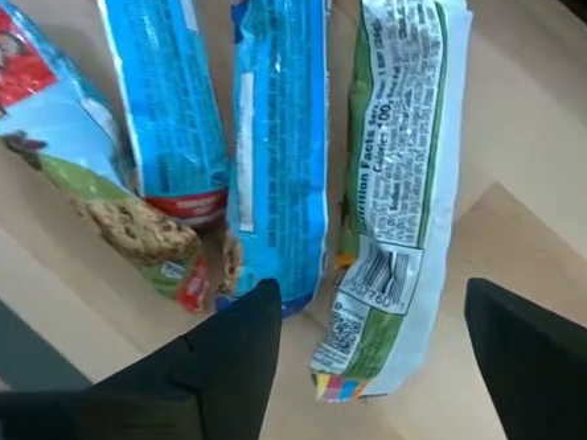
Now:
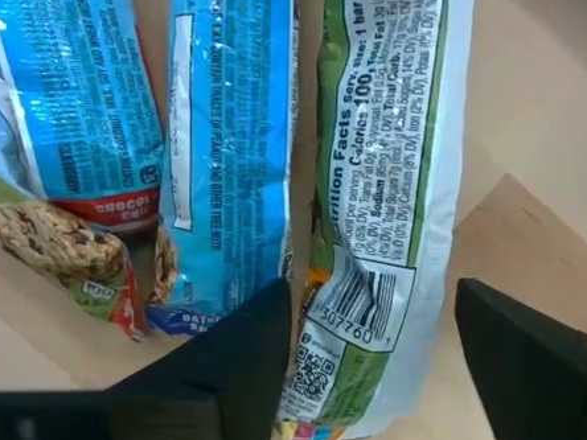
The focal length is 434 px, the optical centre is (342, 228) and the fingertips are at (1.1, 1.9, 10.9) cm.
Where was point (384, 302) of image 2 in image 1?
[399, 275]
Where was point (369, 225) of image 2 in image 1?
[388, 216]
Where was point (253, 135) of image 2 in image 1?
[299, 158]
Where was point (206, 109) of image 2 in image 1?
[265, 139]
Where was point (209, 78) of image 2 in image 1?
[267, 117]
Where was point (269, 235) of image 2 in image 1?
[312, 235]
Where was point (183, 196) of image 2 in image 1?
[246, 206]
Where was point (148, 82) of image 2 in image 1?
[218, 109]
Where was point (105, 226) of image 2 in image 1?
[182, 219]
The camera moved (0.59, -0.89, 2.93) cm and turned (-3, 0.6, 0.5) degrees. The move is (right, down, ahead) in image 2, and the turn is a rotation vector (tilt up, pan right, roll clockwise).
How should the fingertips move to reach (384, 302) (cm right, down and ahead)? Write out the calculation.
Match in image 1: (399, 275)
Lens distortion: small
Corrected for the turn = (399, 275) rotated by (3, -0.6, -0.5) degrees = (394, 252)
Parallax in y = 252 - 302 = -50 px
Pixels from centre = 252 - 228 = 24 px
Depth = (focal length * move down - pixels from centre * move ahead) / parallax = (434 * (-0.89) - 24 * 2.93) / (-50) = (-386.26 - 70.32) / (-50) = -456.58 / (-50) = 9.1 cm
Right of the camera = (x - centre x) * depth / focal length = (384 - 342) * 9.1 / 434 = 0.9 cm
Down from the camera = (y - centre y) * depth / focal length = (302 - 228) * 9.1 / 434 = 1.6 cm
From the fingertips = (right, down, depth) - fingertips = (0.9, 1.6, 9.1) - (1.1, 1.9, 10.9) = (-0.2, -0.3, -1.8) cm
If I closed now, would that point be between the fingertips? yes
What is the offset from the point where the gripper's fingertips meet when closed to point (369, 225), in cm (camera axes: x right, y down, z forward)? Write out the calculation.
Match in image 1: (388, 216)
Lens distortion: small
Corrected for the turn = (388, 216) rotated by (3, -0.6, -0.5) degrees = (383, 193)
Parallax in y = 193 - 225 = -32 px
Pixels from centre = 193 - 228 = -35 px
Depth = (focal length * move down - pixels from centre * move ahead) / parallax = (434 * (-0.89) - (-35) * 2.93) / (-32) = (-386.26 - (-102.55)) / (-32) = -283.71 / (-32) = 8.9 cm
Right of the camera = (x - centre x) * depth / focal length = (369 - 342) * 8.9 / 434 = 0.6 cm
Down from the camera = (y - centre y) * depth / focal length = (225 - 228) * 8.9 / 434 = -0.1 cm
From the fingertips = (right, down, depth) - fingertips = (0.6, -0.1, 8.9) - (1.1, 1.9, 10.9) = (-0.5, -2.0, -2.0) cm
If I closed now, would that point be between the fingertips? no
